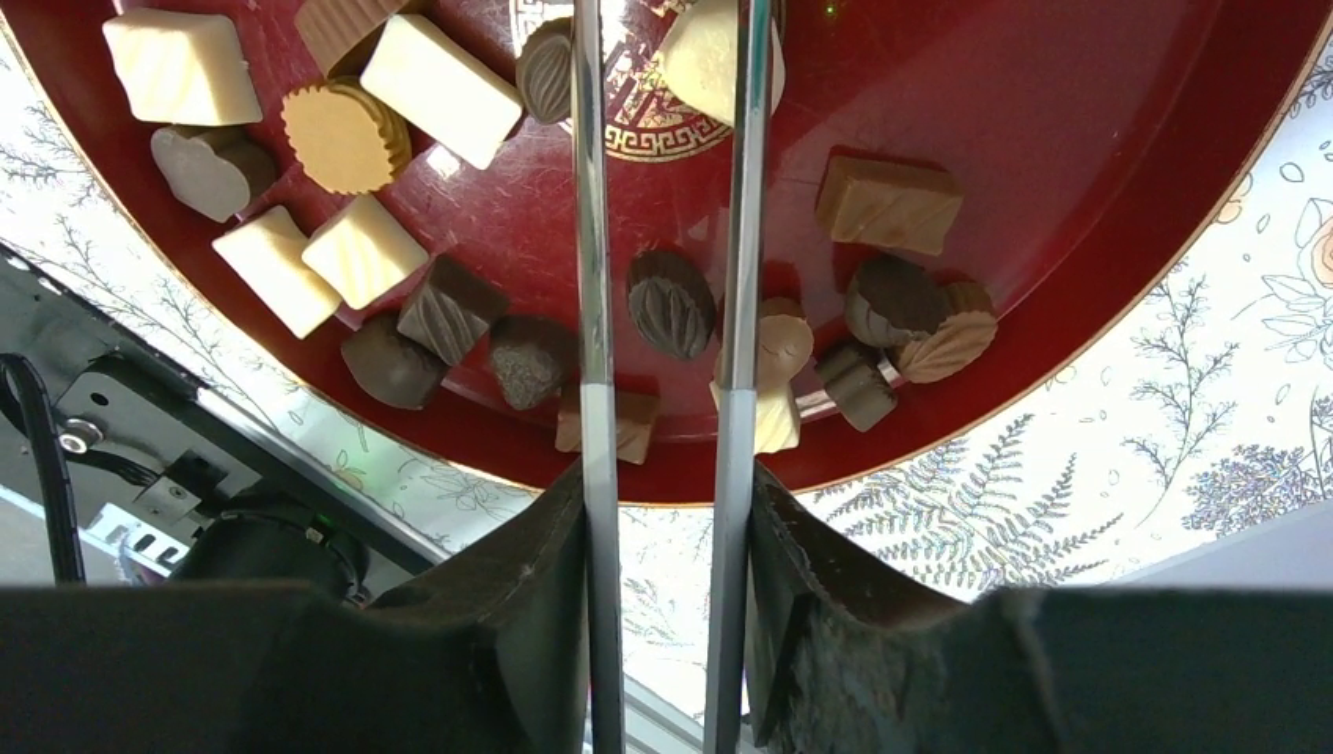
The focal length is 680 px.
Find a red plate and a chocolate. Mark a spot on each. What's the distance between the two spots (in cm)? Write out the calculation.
Red plate: pixel (1090, 106), depth ≈ 18.0 cm
Chocolate: pixel (219, 172), depth ≈ 18.4 cm
Offset in the image plane ≈ 23.6 cm
Depth offset = 18.4 - 18.0 = 0.4 cm
Distance = √(offset in the image plane² + depth offset²) = √(23.6² + 0.4²) = 23.6 cm
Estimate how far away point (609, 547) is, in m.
0.113
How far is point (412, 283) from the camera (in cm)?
21.9
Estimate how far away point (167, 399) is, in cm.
25.5
